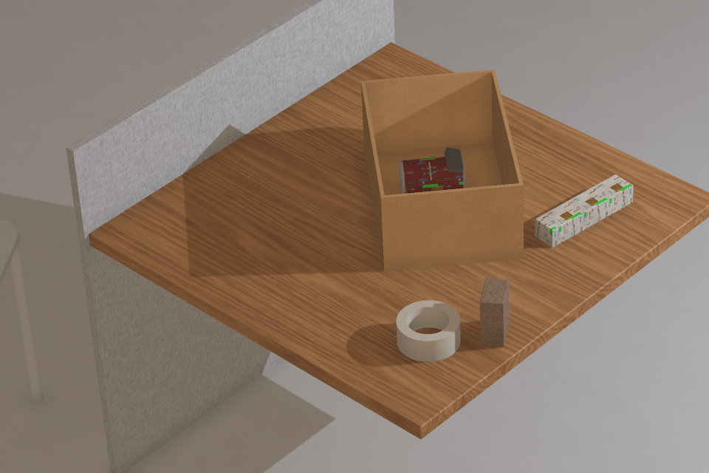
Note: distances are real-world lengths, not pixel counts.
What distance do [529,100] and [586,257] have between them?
155.1cm

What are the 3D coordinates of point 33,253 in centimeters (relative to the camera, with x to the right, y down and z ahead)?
(-73.5, 4.0, 574.7)

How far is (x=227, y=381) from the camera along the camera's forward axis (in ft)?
17.37

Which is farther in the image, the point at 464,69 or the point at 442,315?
the point at 464,69

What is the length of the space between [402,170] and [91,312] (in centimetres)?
67.1

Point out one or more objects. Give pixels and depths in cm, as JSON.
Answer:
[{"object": "can", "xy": [429, 176], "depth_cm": 477.4}, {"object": "box", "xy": [494, 312], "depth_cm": 440.5}]

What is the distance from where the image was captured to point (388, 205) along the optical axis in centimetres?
454.3

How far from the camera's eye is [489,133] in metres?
4.93

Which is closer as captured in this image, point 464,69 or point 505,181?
point 505,181

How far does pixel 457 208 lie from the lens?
4.56 meters

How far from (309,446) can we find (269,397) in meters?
0.18

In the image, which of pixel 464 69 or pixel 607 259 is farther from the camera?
pixel 464 69

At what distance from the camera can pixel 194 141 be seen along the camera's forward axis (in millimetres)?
4892

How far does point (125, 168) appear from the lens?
4768mm

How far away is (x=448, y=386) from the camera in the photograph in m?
4.37

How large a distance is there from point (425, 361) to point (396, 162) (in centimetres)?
60.0

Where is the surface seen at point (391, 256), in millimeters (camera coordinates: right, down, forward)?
(69, 36, 4615)

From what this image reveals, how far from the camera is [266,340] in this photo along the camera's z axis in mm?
4503
